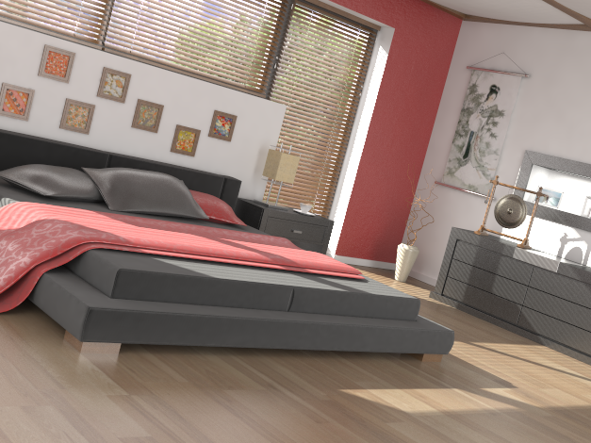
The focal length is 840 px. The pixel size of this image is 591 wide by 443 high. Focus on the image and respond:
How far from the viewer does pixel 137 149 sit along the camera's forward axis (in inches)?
231

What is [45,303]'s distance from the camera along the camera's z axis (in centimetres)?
344

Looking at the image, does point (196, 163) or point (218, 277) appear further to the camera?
point (196, 163)

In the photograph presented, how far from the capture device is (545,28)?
6941 millimetres

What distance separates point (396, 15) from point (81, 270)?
4423 millimetres

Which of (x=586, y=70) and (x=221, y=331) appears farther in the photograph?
(x=586, y=70)

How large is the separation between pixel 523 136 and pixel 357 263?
1.85 meters

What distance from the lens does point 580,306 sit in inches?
226

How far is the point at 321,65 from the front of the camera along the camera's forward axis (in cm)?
702

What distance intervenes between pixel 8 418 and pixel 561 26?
213 inches

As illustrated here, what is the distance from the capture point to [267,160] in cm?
639

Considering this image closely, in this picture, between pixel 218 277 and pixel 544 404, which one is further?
pixel 544 404

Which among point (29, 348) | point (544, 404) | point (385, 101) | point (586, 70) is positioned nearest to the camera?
point (29, 348)

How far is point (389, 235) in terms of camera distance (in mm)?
7750

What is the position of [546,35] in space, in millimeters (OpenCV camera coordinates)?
(2110, -1569, 6924)

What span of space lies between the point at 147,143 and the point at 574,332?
10.7 ft

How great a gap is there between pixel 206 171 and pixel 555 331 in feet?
9.16

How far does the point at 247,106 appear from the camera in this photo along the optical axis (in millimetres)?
6333

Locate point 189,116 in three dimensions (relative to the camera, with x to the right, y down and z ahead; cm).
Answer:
(-76, -76, 606)

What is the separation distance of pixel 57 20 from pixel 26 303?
2.56 m

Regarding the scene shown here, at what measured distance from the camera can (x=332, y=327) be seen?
3972mm

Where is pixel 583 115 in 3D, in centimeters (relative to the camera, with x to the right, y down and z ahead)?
(230, -85, 655)

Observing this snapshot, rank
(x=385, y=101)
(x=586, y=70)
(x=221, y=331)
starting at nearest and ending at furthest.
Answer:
(x=221, y=331) → (x=586, y=70) → (x=385, y=101)
